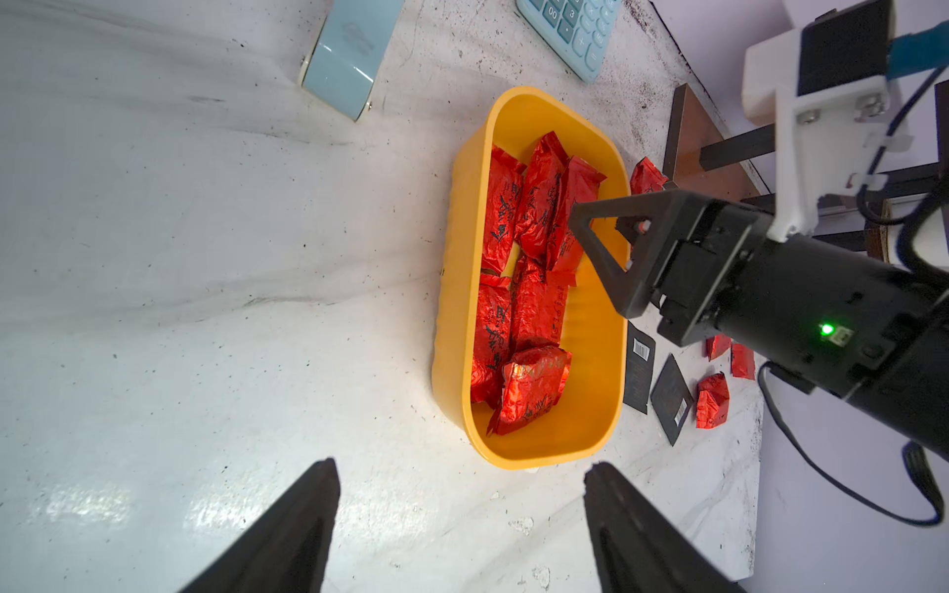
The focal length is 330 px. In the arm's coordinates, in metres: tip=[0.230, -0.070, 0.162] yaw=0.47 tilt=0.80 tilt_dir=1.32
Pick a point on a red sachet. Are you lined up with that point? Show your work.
Red sachet: at (539, 367)
Going straight down, the gripper lands at: (338, 395)
Offset right in the image ~ 0.137 m
Offset up in the image ~ 0.012 m
Image right, in the arm's axes = (cos(yaw), sin(yaw)) = (cos(0.47), sin(0.47)) = (0.892, 0.453)
Image up, in the arm's axes = (-sin(yaw), cos(yaw)) = (-0.453, 0.892)
Move = offset right * image right + offset up * image up = 0.137 * (0.892, 0.453) + 0.012 * (-0.453, 0.892) = (0.117, 0.073) m
New position = tip + move = (0.230, -0.070) + (0.117, 0.073) = (0.347, 0.003) m
Length of the move = sqrt(0.117**2 + 0.073**2) = 0.138 m
Lined up (within 0.02 m)? 0.138 >= 0.02, so no
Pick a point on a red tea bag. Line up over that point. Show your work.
Red tea bag: at (505, 178)
Going straight down, the gripper lands at: (338, 395)
Offset right in the image ~ 0.116 m
Offset up in the image ~ 0.153 m
Image right, in the arm's axes = (cos(yaw), sin(yaw)) = (cos(0.47), sin(0.47)) = (0.892, 0.453)
Image up, in the arm's axes = (-sin(yaw), cos(yaw)) = (-0.453, 0.892)
Move = offset right * image right + offset up * image up = 0.116 * (0.892, 0.453) + 0.153 * (-0.453, 0.892) = (0.034, 0.189) m
New position = tip + move = (0.230, -0.070) + (0.034, 0.189) = (0.264, 0.119) m
Length of the move = sqrt(0.034**2 + 0.189**2) = 0.192 m
Lined up before moving (within 0.02 m)? 0.192 >= 0.02, so no
